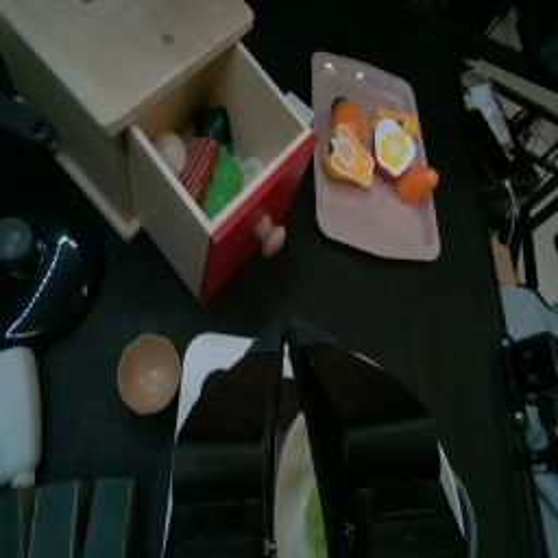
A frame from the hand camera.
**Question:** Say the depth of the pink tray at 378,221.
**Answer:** Around 38.6 cm.

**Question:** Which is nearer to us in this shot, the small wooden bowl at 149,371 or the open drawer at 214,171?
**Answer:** The small wooden bowl.

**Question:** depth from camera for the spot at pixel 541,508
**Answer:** Around 31.9 cm.

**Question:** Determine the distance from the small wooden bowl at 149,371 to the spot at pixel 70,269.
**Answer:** Around 9.0 cm.

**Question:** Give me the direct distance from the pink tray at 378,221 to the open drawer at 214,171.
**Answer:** Around 19.3 cm.

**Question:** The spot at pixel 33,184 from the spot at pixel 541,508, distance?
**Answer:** Around 50.6 cm.

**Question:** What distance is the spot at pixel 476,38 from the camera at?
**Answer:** Around 58.0 cm.

